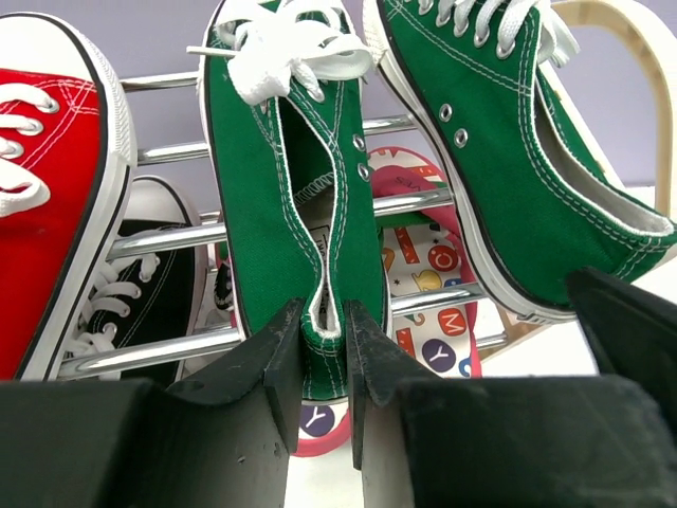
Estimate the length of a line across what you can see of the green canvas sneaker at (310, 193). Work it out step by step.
True size ≈ 6.0 cm
Edges: (223, 209), (368, 184)
Size in pixels = √((368 − 223)² + (209 − 184)²) = 147 px
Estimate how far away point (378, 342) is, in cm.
9.9
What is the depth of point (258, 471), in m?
0.07
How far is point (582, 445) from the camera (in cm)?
3.0
